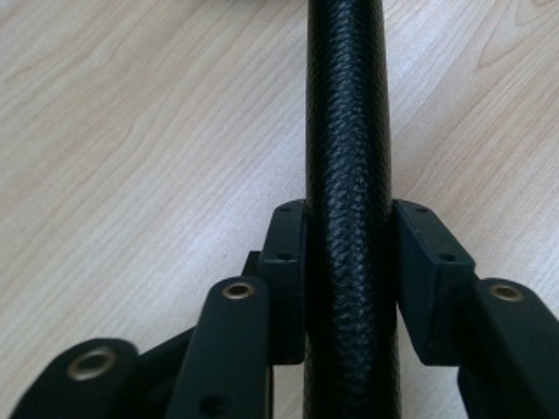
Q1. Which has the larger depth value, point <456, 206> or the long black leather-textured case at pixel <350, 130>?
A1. It's point <456, 206>.

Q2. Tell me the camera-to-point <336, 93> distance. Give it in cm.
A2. Depth: 10.7 cm.

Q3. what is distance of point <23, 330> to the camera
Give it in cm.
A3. Roughly 20.0 cm.

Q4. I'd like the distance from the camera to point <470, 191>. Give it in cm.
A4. The camera is 16.8 cm from point <470, 191>.

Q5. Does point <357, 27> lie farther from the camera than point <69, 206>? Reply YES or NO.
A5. NO

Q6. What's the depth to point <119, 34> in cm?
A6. Around 24.3 cm.

